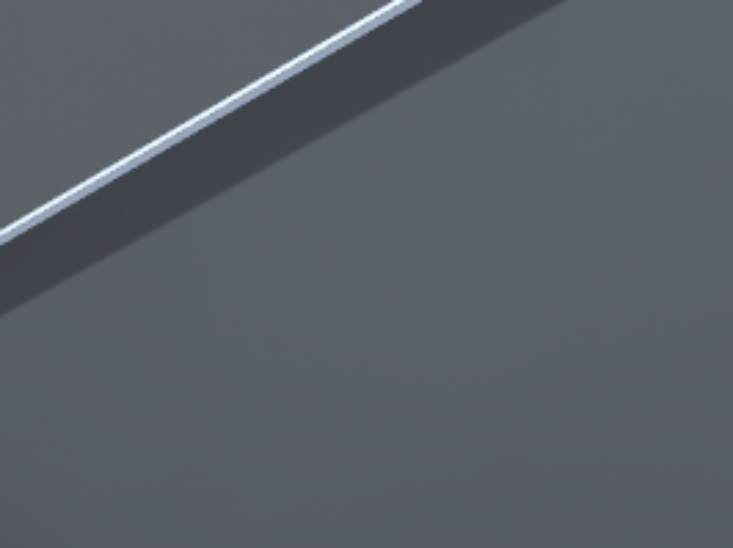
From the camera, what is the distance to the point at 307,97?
11.0 cm

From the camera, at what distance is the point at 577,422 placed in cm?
13.6

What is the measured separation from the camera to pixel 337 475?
13.6 cm

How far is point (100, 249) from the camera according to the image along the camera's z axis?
0.382 ft

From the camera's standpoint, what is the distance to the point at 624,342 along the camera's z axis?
13.1 centimetres

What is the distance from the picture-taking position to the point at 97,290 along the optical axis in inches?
4.69
